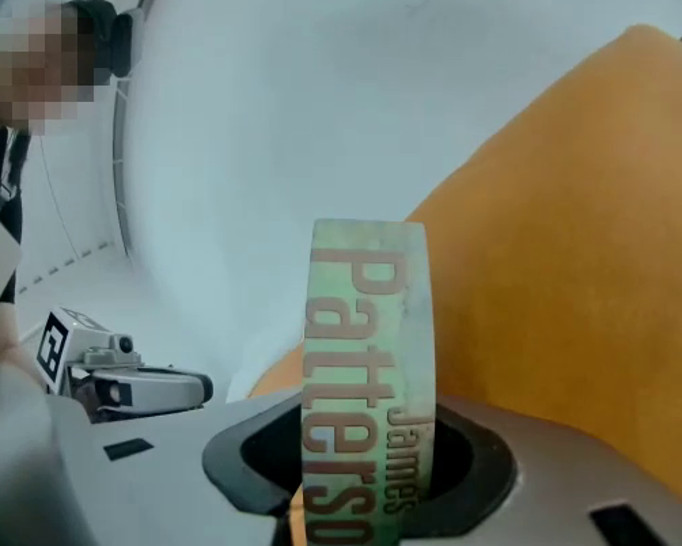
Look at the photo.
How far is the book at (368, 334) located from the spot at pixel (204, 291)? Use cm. about 98.8 centimetres
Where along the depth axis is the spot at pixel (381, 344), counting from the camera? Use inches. about 2.9 inches
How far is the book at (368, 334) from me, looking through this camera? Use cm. about 7.5 centimetres
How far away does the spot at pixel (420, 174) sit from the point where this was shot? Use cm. about 29.2 centimetres
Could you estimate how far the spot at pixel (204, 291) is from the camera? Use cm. about 84.0 centimetres
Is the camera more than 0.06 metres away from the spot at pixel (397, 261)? yep
